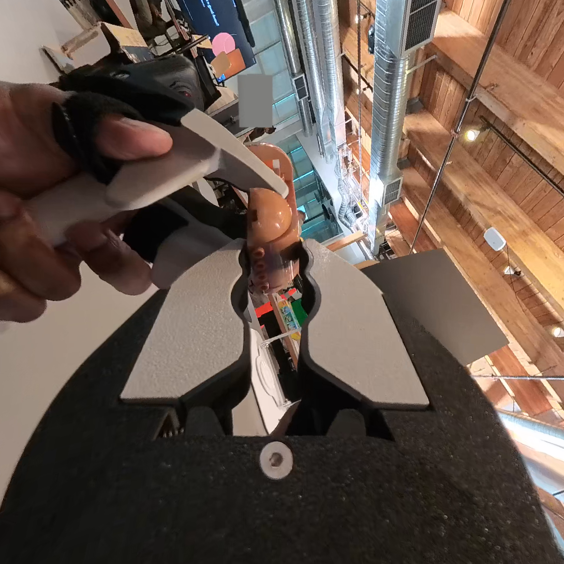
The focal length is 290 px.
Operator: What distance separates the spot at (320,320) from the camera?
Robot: I'd estimate 8.6 cm.
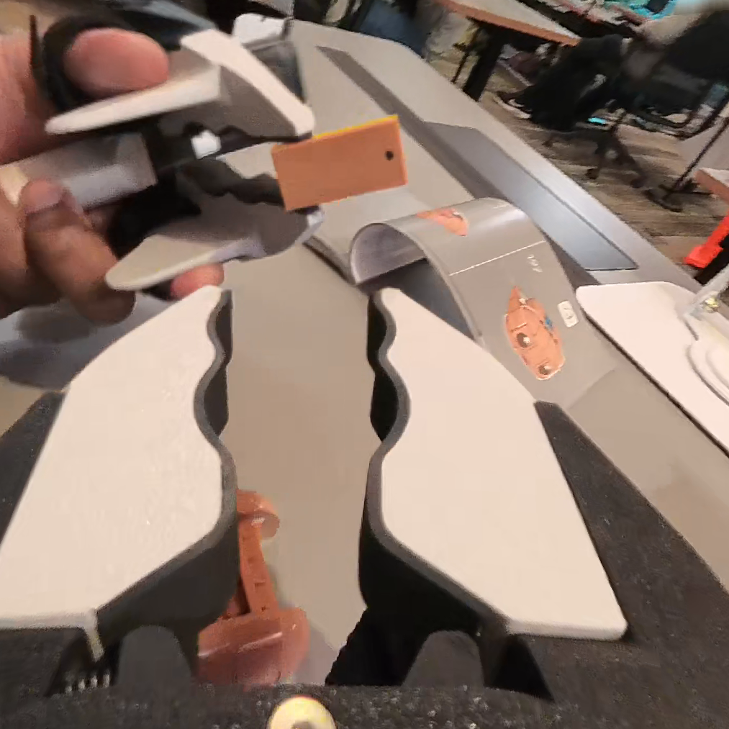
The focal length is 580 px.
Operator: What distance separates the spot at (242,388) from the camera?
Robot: I'd estimate 26.4 cm.
